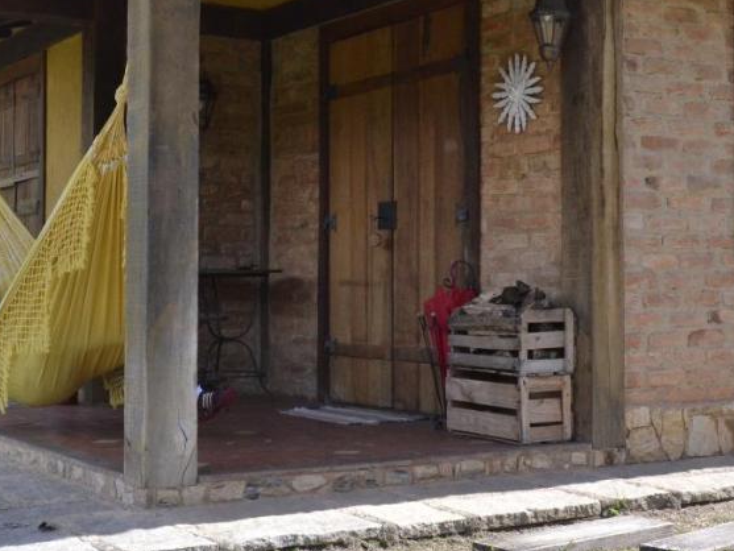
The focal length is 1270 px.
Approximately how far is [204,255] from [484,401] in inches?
111

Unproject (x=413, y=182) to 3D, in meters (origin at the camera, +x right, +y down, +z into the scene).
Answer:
(0.25, -0.51, 6.89)

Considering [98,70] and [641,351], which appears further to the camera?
[98,70]

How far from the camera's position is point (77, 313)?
525 centimetres

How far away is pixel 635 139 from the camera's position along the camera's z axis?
5757 millimetres

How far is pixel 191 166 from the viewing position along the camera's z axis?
4.60 m

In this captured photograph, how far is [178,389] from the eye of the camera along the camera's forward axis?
4552mm

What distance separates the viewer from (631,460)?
18.7ft

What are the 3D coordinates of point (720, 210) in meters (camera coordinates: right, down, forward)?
(1.70, -0.31, 6.03)

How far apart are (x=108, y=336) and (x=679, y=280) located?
8.54 feet

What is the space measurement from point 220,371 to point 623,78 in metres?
3.57

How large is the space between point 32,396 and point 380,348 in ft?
7.39

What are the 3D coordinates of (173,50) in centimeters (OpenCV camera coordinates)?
(-69, -81, 455)

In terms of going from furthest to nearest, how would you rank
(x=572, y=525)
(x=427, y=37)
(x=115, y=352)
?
(x=427, y=37) > (x=115, y=352) > (x=572, y=525)

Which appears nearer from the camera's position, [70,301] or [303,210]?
[70,301]

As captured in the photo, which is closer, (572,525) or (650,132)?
(572,525)

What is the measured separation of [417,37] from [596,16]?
1462 millimetres

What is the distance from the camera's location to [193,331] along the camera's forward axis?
4590 mm

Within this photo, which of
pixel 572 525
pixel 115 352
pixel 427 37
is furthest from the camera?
pixel 427 37

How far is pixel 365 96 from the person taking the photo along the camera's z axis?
734cm

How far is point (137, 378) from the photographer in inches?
179

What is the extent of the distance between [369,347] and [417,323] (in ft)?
1.61

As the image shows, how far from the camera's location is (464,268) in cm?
642
